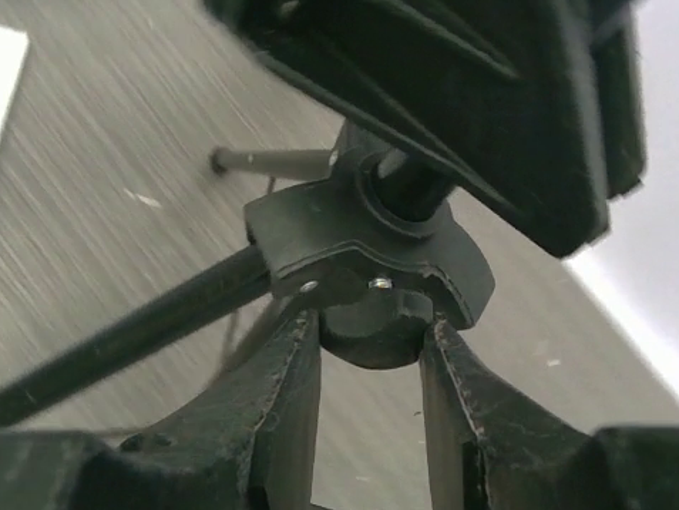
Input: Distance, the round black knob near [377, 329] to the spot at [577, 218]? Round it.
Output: 2 inches
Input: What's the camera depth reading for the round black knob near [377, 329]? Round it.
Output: 5 inches
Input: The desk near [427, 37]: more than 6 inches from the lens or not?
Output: no
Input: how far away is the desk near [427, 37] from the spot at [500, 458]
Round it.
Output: 3 inches
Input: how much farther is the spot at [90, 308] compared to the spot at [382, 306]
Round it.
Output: 9 inches
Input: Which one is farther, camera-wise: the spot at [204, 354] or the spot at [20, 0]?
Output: the spot at [20, 0]
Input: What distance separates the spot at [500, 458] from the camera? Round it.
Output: 3 inches
